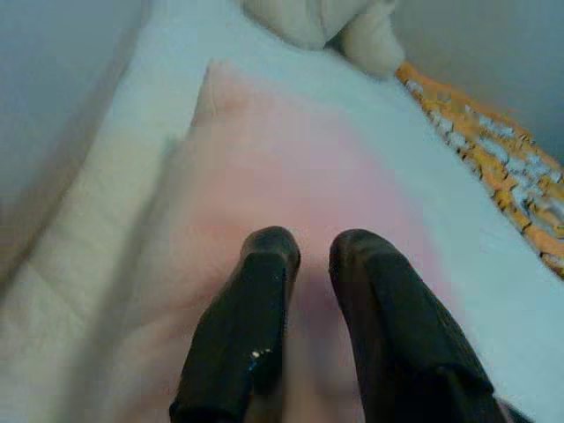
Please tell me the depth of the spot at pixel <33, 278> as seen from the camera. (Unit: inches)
approx. 10.3 in
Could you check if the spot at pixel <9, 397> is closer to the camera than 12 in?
yes
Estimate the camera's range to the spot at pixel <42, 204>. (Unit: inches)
approx. 9.1 in
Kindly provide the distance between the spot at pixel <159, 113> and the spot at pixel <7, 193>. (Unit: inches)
approx. 11.8 in
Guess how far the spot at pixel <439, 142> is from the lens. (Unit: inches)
approx. 37.2 in
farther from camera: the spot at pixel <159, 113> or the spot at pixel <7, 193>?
the spot at pixel <159, 113>
